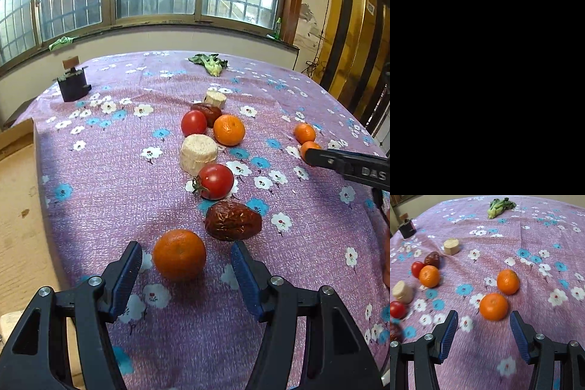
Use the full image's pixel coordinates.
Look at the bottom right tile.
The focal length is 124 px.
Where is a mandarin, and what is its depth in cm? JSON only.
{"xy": [493, 306], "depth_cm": 13.5}
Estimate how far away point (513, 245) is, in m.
0.22
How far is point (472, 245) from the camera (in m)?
0.25
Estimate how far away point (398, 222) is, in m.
1.55
